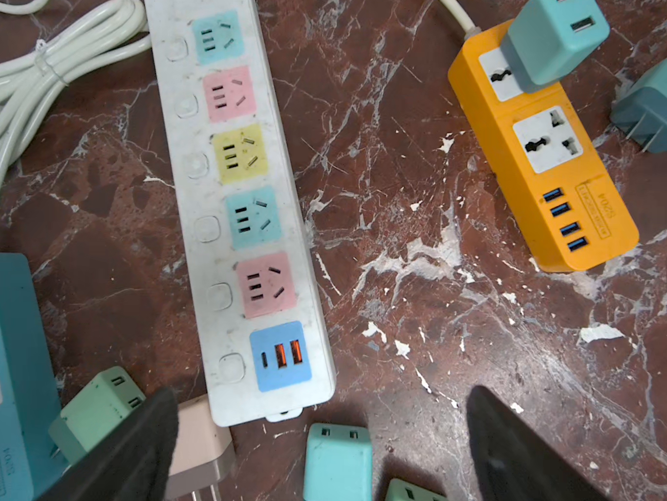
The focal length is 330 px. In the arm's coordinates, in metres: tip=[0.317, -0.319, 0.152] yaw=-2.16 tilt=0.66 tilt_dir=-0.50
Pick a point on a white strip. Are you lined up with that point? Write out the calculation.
White strip: at (235, 181)
Spot straight below the gripper: (332, 335)
Error right in the picture ≈ -0.064 m
Error up in the picture ≈ 0.098 m
Picture right, in the arm's axes = (cos(yaw), sin(yaw)) = (cos(-2.16), sin(-2.16)) = (-0.556, -0.831)
Picture up, in the arm's axes = (-sin(yaw), cos(yaw)) = (0.831, -0.556)
Move = error right × picture right + error up × picture up = -0.064 × (-0.556, -0.831) + 0.098 × (0.831, -0.556) = (0.117, -0.001) m
New position = tip + move = (0.317, -0.319) + (0.117, -0.001) = (0.434, -0.320) m
Length of the move = √(0.117² + (-0.001)²) = 0.117 m
Lined up (within 0.02 m)? 0.117 ≥ 0.02, so no
